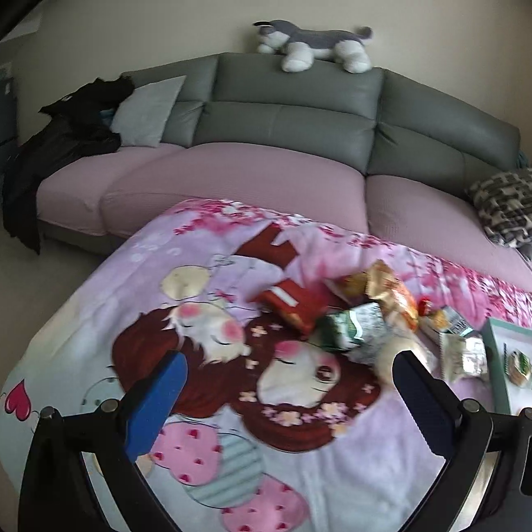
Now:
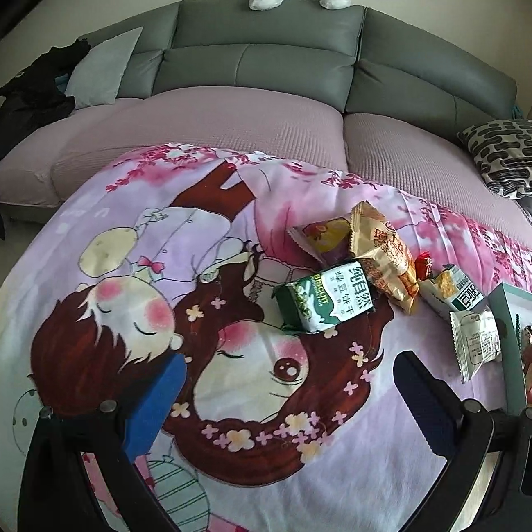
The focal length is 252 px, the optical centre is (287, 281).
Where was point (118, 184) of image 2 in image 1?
[185, 229]
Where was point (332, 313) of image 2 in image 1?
[357, 337]
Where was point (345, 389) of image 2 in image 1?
[364, 389]
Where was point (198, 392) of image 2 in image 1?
[262, 385]
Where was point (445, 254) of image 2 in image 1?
[443, 298]
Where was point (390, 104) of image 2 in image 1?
[405, 165]
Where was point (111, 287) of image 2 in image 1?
[191, 309]
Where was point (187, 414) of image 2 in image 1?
[253, 399]
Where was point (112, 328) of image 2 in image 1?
[192, 338]
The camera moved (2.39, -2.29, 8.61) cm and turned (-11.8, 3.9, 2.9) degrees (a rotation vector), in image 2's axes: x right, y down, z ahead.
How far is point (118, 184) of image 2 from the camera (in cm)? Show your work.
Same point in image 1: (185, 229)
Lens distortion: too large to triangulate
Depth by eye ≈ 25.6 cm
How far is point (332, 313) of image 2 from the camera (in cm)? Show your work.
Same point in image 1: (357, 337)
Lens distortion: small
With the camera's turn undone = (357, 337) rotated by (11.8, -3.9, -2.9) degrees = (339, 281)
Disparity in y = 281 − 313 = -32 px
Pixels from centre = 281 − 281 = 0 px
Depth = (focal length × move down − pixels from centre × move ahead) ÷ disparity = (252 × (-2.29) − 0 × 8.61) ÷ (-32) = (-577.08 − 0) ÷ (-32) = -577.08 ÷ (-32) = 18.0 cm
